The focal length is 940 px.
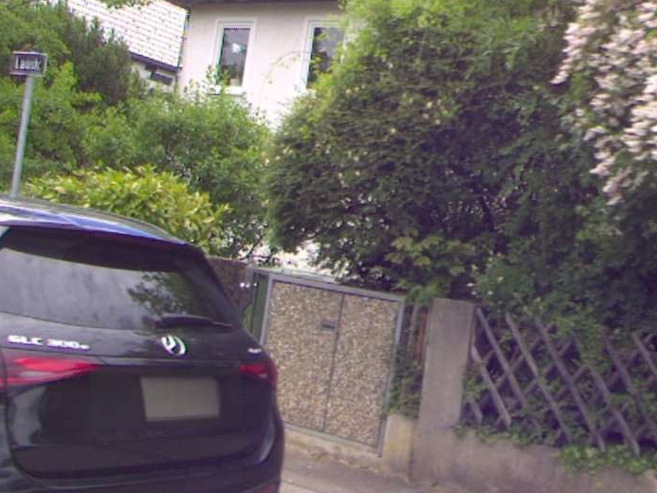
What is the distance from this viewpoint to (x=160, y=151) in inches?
421

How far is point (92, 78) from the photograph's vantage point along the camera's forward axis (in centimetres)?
2327

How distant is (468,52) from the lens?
248 inches

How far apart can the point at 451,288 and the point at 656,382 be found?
5.56 ft

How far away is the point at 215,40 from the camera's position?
72.4 ft

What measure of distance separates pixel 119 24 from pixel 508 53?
25.9 m

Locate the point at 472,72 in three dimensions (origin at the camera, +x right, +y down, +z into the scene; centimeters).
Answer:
(93, -108, 599)

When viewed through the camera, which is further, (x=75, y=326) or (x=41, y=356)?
(x=75, y=326)

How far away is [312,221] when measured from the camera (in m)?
7.04

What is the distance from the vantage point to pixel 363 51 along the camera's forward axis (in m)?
6.47

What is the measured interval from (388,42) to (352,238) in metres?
1.37

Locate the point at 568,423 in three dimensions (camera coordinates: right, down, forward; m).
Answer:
(1.49, 1.06, 5.66)

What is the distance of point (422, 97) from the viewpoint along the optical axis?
20.6 feet

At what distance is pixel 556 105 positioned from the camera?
606 cm

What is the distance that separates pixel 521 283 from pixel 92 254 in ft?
10.7

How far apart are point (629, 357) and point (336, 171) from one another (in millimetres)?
2509

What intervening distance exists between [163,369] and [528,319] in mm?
3099

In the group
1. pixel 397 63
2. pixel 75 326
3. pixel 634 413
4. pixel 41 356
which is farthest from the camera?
pixel 397 63

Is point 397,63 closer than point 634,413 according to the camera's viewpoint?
No

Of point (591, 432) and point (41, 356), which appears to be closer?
point (41, 356)

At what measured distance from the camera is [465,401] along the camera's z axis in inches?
240

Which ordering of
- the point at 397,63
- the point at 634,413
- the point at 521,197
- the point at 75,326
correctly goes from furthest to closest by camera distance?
the point at 521,197, the point at 397,63, the point at 634,413, the point at 75,326

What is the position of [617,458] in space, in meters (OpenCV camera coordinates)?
(1.74, 1.23, 5.43)
